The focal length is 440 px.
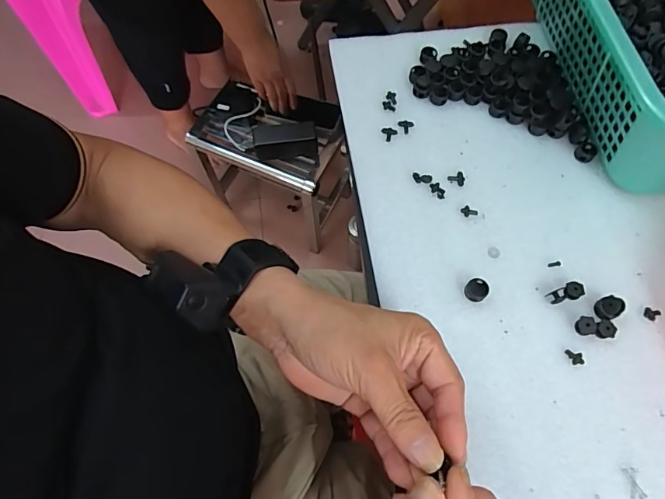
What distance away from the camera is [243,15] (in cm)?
81.7

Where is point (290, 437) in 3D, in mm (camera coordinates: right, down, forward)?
(-39, 176, 404)

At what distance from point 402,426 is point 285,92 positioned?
830 millimetres

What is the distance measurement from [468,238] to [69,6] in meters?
1.353

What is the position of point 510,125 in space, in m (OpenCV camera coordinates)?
(0.169, -0.117, 0.411)

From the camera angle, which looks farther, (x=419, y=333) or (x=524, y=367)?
(x=524, y=367)

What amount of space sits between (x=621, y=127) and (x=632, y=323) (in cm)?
15.7

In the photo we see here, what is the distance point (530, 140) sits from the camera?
0.405 meters

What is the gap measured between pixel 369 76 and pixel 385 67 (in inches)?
0.76

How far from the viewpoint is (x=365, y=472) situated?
0.466 metres

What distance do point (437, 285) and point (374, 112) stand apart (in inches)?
7.12

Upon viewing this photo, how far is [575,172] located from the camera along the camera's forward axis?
387 millimetres

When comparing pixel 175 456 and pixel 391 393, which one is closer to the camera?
pixel 391 393

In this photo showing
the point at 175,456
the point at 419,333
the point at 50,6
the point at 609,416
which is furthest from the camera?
the point at 50,6

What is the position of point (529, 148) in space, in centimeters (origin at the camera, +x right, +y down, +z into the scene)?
(18.3, -9.3, 40.0)

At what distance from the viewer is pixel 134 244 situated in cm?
35.6

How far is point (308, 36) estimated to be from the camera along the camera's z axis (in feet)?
4.860

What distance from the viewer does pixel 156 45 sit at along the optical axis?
1004 millimetres

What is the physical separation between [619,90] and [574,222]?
10.8cm

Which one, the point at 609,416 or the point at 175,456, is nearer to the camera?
the point at 609,416

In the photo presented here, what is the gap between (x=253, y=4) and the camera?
818mm

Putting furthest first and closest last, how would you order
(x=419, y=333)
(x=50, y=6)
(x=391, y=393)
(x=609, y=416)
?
(x=50, y=6)
(x=609, y=416)
(x=419, y=333)
(x=391, y=393)

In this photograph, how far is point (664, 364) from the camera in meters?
0.311
